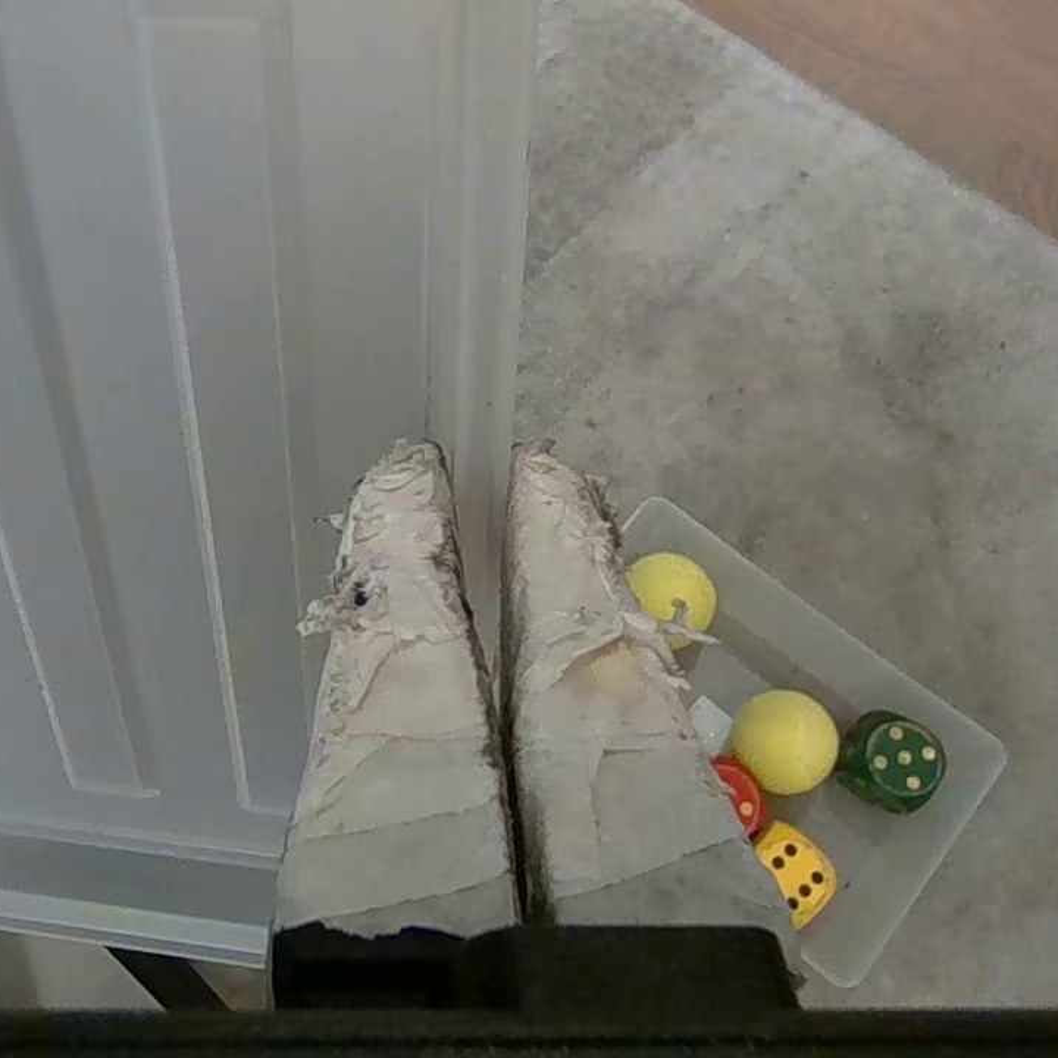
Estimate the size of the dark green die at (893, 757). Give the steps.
Real span: about 5.8 cm
Edges: (874, 805), (910, 719)
Span in pixels = sqrt((910 - 874)^2 + (805 - 719)^2) = 93 px
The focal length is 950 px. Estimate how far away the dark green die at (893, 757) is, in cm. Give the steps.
Distance from the camera = focal length * real span / span in pixels = 950 * 5.8 / 93 = 59.2 cm
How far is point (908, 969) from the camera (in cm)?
58.9
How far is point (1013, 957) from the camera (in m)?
0.587
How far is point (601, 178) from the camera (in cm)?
80.3
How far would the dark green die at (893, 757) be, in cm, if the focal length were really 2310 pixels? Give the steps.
Distance from the camera = focal length * real span / span in pixels = 2310 * 5.8 / 93 = 144.1 cm
